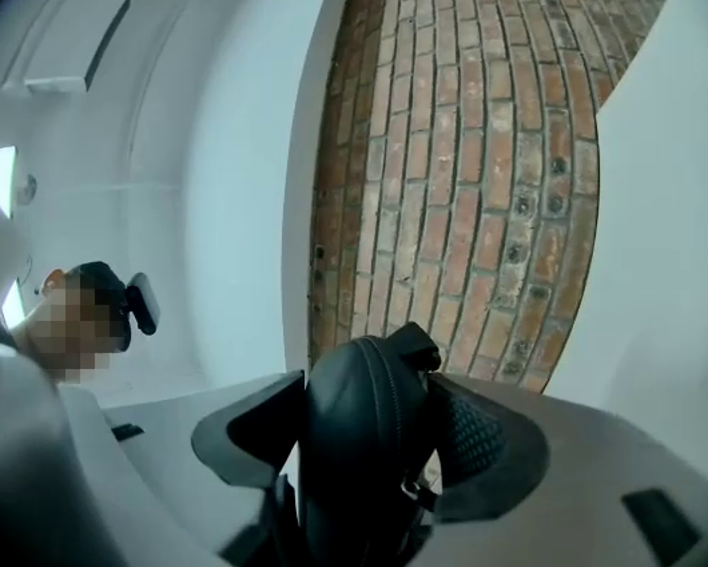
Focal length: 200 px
Question: The spot at pixel column 193, row 223 or the spot at pixel column 500, row 169, which one's closer? Reply in plain English.
Answer: The spot at pixel column 500, row 169 is closest.

Question: I want to know how far the case at column 360, row 444 is from the camera. (in centimetres) Reply in plain English.
Answer: I'd estimate 7.7 cm.

Question: Estimate how far from the lens the spot at pixel column 190, row 277 is. (in centimetres) Reply in plain English.
Answer: Looks like 129.6 cm.

